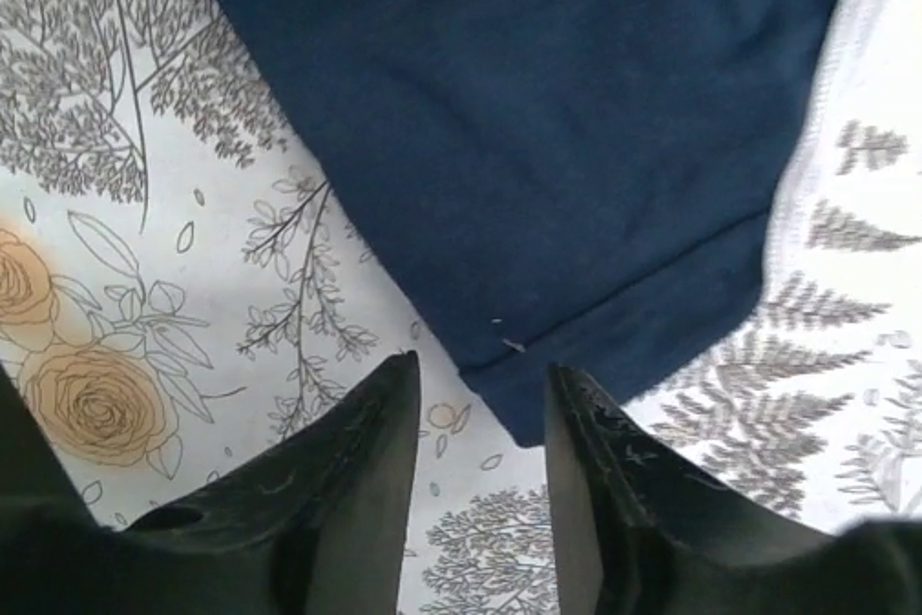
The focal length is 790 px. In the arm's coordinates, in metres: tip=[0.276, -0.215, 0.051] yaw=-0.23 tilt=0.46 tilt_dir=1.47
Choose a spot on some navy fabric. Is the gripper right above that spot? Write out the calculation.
Navy fabric: pixel (530, 13)
Spot straight below the gripper: (493, 303)
Error right in the image ≈ 0.008 m
Error up in the image ≈ 0.064 m
Image right, in the arm's axes = (cos(yaw), sin(yaw)) = (cos(-0.23), sin(-0.23)) = (0.974, -0.228)
Image up, in the arm's axes = (-sin(yaw), cos(yaw)) = (0.228, 0.974)
Move = error right × image right + error up × image up = 0.008 × (0.974, -0.228) + 0.064 × (0.228, 0.974) = (0.022, 0.061) m
New position = tip + move = (0.276, -0.215) + (0.022, 0.061) = (0.298, -0.154) m
Length of the move = √(0.022² + 0.061²) = 0.065 m
Lined up (within 0.02 m)? 0.065 ≥ 0.02, so no
